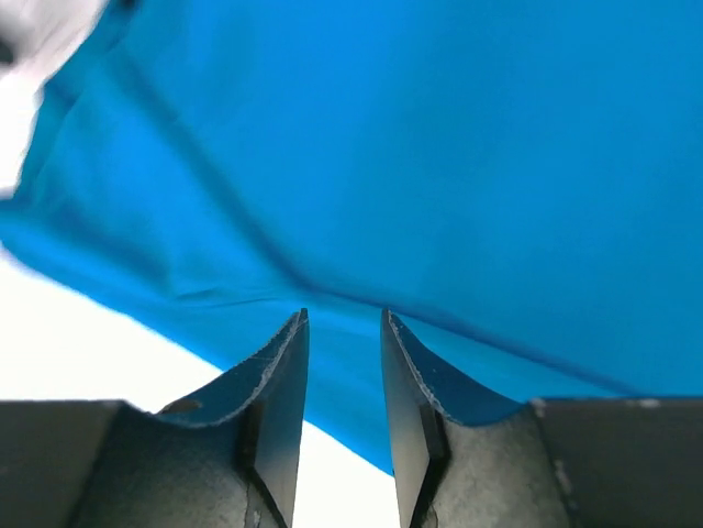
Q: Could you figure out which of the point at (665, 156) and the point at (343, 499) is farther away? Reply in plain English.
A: Looks like the point at (343, 499).
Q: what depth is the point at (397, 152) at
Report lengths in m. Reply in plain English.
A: It's roughly 0.234 m from the lens.
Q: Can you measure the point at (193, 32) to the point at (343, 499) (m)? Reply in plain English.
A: roughly 0.292 m
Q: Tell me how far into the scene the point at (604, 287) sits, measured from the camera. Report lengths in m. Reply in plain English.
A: Its depth is about 0.211 m.
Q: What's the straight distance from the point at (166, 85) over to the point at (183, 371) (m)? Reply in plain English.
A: Close to 0.178 m.
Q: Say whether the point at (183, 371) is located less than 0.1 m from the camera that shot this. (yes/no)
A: no
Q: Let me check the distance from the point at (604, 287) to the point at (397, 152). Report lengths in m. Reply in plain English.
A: Estimated: 0.126 m.
